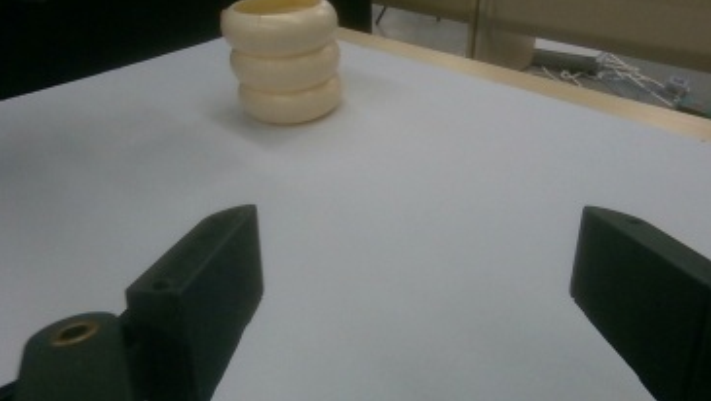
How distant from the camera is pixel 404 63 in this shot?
51.3 cm

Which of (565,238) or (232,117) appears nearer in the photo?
(565,238)

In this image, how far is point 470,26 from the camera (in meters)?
1.70

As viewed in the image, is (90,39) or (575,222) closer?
(575,222)

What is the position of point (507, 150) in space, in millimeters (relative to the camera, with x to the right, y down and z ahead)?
(128, -42, 348)

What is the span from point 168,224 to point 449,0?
182.1cm

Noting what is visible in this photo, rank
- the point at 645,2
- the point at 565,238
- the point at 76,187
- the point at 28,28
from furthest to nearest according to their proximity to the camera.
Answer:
the point at 645,2 > the point at 28,28 > the point at 76,187 > the point at 565,238

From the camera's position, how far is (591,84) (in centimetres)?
194.9

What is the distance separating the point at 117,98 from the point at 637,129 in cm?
52.1

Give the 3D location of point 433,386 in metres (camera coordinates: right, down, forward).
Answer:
(0.036, 0.086, 0.193)

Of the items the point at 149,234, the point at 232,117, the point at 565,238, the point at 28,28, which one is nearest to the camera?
the point at 565,238

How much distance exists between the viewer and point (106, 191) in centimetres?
33.1

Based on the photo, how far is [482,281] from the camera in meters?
0.24

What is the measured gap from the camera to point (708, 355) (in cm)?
6.5

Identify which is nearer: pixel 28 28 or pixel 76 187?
pixel 76 187

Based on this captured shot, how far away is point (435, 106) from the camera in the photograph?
0.42m

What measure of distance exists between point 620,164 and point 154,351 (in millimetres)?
354

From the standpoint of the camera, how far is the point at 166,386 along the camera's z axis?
0.226 feet

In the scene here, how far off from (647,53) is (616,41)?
106mm

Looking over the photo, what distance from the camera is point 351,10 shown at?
1386 mm

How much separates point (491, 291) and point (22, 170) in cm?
38.3

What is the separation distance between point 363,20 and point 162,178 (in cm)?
126.0

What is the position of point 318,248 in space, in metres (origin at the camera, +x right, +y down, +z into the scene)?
(-0.023, 0.030, 0.270)
